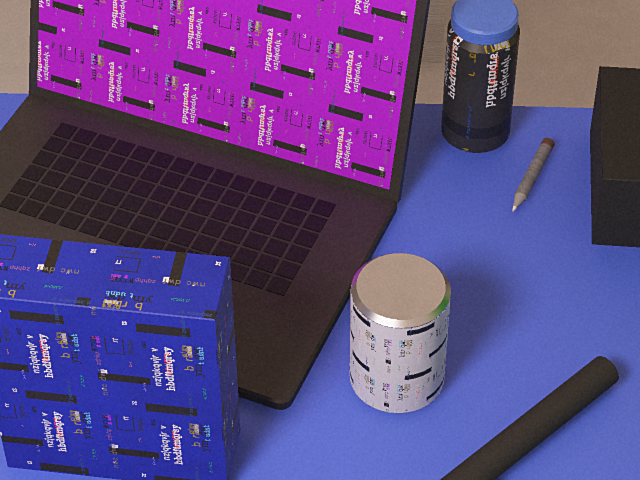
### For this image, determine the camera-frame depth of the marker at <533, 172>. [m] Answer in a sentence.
That's 1.54 m.

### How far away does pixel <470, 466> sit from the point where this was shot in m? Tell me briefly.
Looks like 1.32 m.

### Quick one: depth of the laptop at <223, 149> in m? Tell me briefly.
About 1.56 m from the camera.

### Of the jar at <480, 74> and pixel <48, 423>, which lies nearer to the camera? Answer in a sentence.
Pixel <48, 423> is the nearer one.

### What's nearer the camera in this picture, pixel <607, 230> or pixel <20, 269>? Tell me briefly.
pixel <20, 269>

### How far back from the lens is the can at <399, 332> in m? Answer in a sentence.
It's 1.31 m away.

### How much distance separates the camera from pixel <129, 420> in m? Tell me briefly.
Close to 1.28 m.

